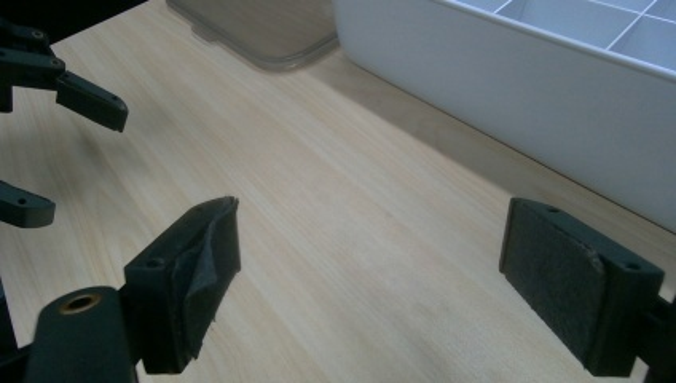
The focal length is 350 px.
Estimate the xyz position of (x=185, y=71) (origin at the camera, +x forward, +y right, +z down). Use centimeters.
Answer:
(30.0, -13.2, -10.4)

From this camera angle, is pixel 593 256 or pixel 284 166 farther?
pixel 284 166

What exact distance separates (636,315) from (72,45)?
1.531 ft

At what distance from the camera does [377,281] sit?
17.4 cm

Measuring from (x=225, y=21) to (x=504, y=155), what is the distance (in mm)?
286

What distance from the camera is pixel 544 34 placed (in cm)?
14.5

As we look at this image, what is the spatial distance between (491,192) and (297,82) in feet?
0.54

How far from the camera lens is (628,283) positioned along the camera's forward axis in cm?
6.2

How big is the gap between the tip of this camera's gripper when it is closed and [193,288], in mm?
58

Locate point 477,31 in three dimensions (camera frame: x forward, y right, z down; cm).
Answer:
(16.8, 6.8, -7.8)

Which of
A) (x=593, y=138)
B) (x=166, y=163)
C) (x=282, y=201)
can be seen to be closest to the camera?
(x=593, y=138)

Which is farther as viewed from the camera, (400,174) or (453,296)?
(400,174)

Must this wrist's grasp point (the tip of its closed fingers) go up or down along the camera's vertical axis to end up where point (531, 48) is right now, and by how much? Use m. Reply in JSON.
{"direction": "up", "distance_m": 0.070}

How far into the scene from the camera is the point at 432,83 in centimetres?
22.0

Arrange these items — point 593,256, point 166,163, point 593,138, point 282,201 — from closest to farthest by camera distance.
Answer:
point 593,256 → point 593,138 → point 282,201 → point 166,163

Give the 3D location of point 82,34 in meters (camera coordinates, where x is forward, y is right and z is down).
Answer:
(0.361, -0.268, -0.165)

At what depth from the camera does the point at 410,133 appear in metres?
0.23

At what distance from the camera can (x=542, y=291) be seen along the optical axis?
82 millimetres

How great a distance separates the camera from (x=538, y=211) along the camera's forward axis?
0.08 m

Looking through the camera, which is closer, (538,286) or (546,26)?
(538,286)

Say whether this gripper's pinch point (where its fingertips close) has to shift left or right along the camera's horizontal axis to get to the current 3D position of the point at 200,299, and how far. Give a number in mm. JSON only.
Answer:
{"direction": "left", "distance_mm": 38}

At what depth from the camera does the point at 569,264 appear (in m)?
0.07

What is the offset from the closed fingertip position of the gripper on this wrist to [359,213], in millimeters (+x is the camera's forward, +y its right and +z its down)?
(86, 4, 6)

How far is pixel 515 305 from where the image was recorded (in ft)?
0.52

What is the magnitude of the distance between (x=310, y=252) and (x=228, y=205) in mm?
102

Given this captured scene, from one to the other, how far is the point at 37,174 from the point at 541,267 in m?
0.32

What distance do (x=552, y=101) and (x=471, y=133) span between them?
0.193 ft
